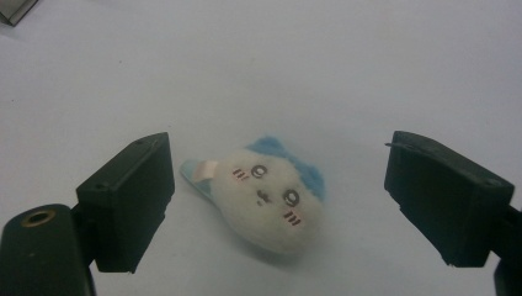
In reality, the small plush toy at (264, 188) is 5.9 centimeters wide.
